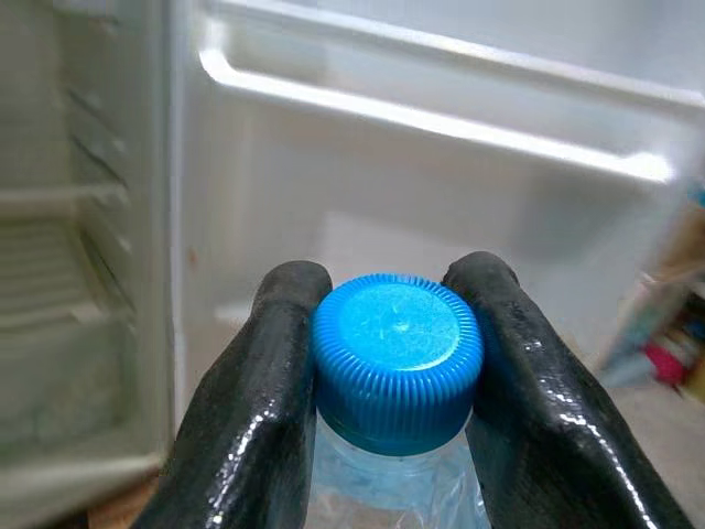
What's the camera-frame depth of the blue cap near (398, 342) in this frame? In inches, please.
3
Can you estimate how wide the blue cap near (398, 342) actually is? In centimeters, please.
3
